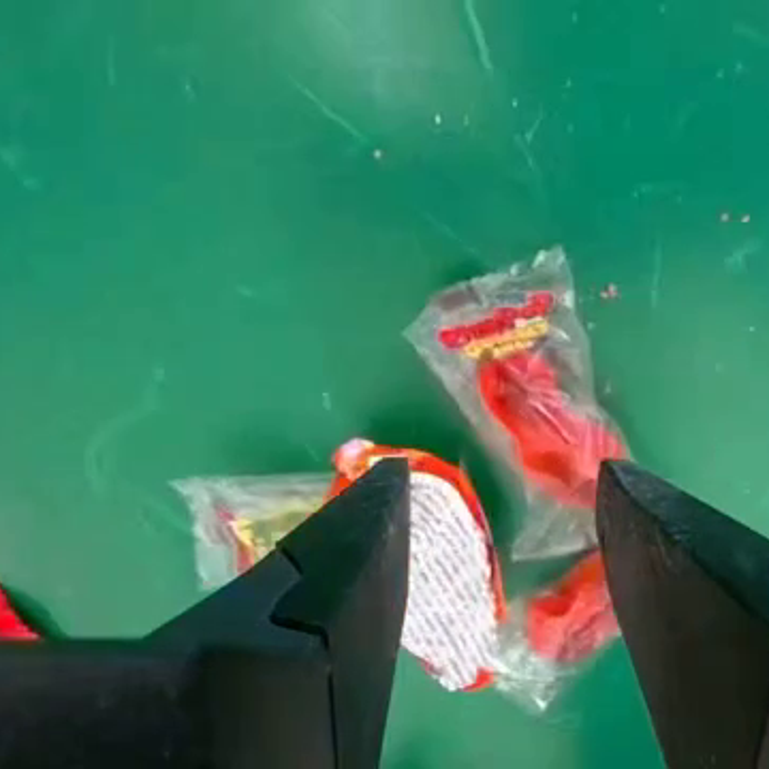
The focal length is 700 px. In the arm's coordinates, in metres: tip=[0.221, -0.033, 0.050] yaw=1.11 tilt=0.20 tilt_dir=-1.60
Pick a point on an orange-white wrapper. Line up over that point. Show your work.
Orange-white wrapper: pixel (449, 558)
Where the gripper would land: (545, 372)
Gap right in the image ≈ -0.019 m
Gap up in the image ≈ -0.043 m
Image right, in the arm's axes = (cos(yaw), sin(yaw)) = (cos(1.11), sin(1.11)) = (0.445, 0.896)
Image up, in the arm's axes = (-sin(yaw), cos(yaw)) = (-0.896, 0.445)
Move = gap right × image right + gap up × image up = -0.019 × (0.445, 0.896) + (-0.043) × (-0.896, 0.445) = (0.030, -0.036) m
Target = tip + move = (0.221, -0.033) + (0.030, -0.036) = (0.251, -0.069) m
Distance to move = √(0.030² + (-0.036)²) = 0.047 m
Lined up before the move (within 0.02 m)? 0.047 ≥ 0.02, so no
